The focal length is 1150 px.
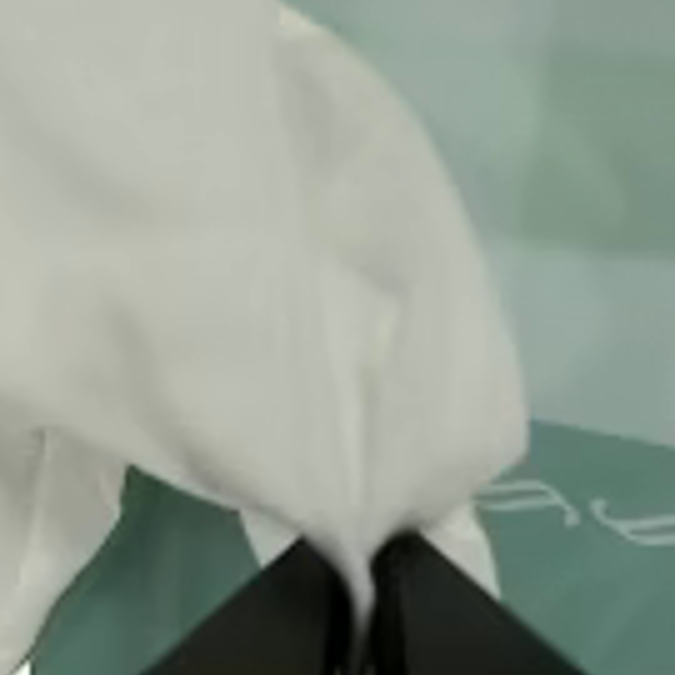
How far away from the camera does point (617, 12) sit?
0.745 feet

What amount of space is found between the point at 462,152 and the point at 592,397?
61mm

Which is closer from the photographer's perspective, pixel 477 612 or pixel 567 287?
pixel 477 612

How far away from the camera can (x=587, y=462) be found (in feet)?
0.845

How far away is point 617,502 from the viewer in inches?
10.17

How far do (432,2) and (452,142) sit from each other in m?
0.029

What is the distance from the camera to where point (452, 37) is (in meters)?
0.237

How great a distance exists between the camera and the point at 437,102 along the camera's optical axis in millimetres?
242

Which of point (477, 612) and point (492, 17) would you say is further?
point (492, 17)

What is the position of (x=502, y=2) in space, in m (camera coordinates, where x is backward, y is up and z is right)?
(-0.233, 0.068, 0.034)

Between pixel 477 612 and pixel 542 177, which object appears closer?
pixel 477 612

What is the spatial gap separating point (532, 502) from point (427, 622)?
0.119 m

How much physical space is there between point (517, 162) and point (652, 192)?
1.12 inches

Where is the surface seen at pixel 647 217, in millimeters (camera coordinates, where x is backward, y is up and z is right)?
(-238, 25, 64)

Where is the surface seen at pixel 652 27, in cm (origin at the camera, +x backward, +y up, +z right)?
(-22.6, 6.1, 6.2)

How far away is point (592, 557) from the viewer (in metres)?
0.263

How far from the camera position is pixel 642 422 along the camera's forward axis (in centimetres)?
25.1

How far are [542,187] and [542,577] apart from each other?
0.301 feet

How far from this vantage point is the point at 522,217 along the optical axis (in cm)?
24.5

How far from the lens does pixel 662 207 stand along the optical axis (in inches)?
9.30
